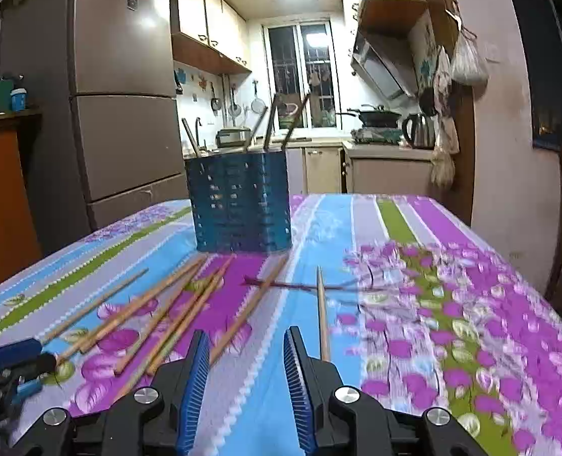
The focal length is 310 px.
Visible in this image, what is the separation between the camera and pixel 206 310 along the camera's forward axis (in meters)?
0.288

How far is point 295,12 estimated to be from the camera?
9.564ft

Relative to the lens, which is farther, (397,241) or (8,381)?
(397,241)

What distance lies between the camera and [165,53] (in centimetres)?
111.8

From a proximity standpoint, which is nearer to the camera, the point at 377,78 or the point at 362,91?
the point at 377,78

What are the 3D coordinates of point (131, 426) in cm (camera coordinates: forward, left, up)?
(5.8, 3.5, -4.8)

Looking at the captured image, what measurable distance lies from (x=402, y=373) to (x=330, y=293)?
5.07 inches

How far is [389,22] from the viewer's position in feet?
5.368

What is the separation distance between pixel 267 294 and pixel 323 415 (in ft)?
0.808

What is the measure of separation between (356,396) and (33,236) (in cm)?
113.0

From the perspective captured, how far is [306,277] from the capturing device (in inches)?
13.57

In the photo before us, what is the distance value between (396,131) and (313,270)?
6.302 ft

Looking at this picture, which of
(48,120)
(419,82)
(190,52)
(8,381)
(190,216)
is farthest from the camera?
(190,52)

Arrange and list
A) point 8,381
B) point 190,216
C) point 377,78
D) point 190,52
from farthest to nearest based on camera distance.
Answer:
point 377,78 > point 190,52 > point 190,216 > point 8,381

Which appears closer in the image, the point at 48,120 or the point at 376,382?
the point at 376,382

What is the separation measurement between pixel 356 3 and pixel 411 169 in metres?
1.083

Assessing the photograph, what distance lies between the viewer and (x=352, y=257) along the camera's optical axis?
392mm

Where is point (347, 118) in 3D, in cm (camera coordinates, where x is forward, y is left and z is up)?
(326.0, -75.6, 122.4)

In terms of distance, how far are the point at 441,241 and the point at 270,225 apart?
25.7 centimetres

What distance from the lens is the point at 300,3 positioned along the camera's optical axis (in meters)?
2.637

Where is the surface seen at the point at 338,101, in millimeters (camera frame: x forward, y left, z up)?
(3323, -681, 1445)

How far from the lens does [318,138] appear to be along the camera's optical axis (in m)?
3.276

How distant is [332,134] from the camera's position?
134.05 inches
